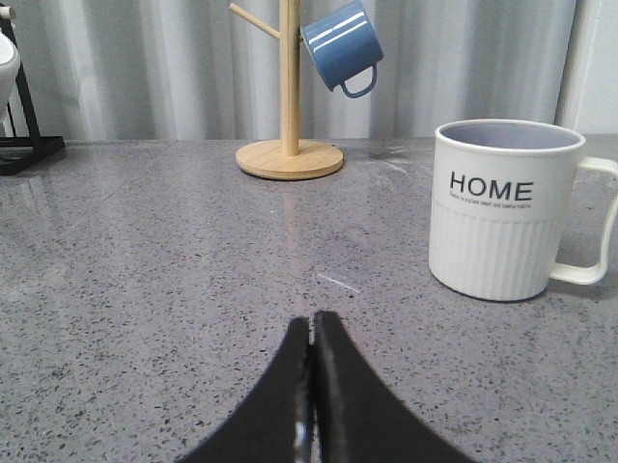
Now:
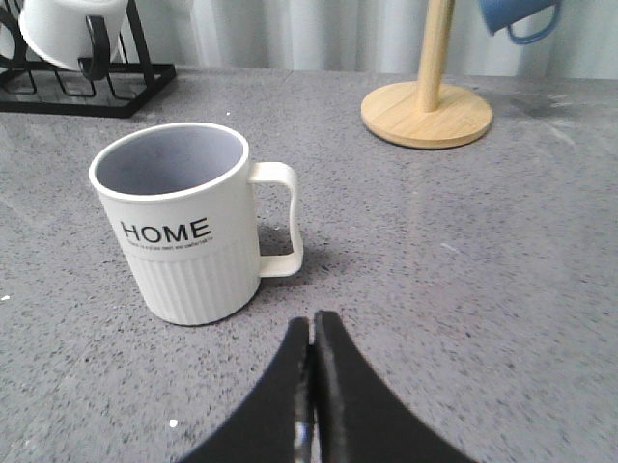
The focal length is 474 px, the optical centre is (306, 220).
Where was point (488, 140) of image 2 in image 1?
[340, 173]
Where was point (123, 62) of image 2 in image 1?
[10, 136]
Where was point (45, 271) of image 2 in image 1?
out of view
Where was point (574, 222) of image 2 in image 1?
[403, 213]
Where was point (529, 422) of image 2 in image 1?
[363, 324]
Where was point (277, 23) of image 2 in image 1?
[162, 102]
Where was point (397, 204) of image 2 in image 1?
[265, 212]
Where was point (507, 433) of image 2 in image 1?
hidden
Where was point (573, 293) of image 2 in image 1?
[400, 251]
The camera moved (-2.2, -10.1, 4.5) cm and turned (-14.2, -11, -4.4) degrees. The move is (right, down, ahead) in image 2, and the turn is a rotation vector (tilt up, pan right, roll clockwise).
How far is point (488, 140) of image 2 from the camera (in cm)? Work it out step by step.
Match in image 1: (340, 173)
Lens distortion: small
Without the rotation = (340, 173) rotated by (14.2, 11, 4.4) degrees = (448, 51)
Parallax in y = 51 - 140 = -89 px
Pixels from centre = 51 - 220 = -169 px
Depth = (focal length * move down - pixels from centre * move ahead) / parallax = (474 * (-10.1) - (-169) * 4.5) / (-89) = (-4787.4 - (-760.5)) / (-89) = -4026.9 / (-89) = 45.2 cm
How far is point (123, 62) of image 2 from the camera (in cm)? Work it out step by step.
Match in image 1: (10, 136)
Lens distortion: small
Without the rotation = (10, 136) rotated by (14.2, 11, 4.4) degrees = (118, 2)
Parallax in y = 2 - 62 = -60 px
Pixels from centre = 2 - 220 = -218 px
Depth = (focal length * move down - pixels from centre * move ahead) / parallax = (474 * (-10.1) - (-218) * 4.5) / (-60) = (-4787.4 - (-981)) / (-60) = -3806.4 / (-60) = 63.4 cm
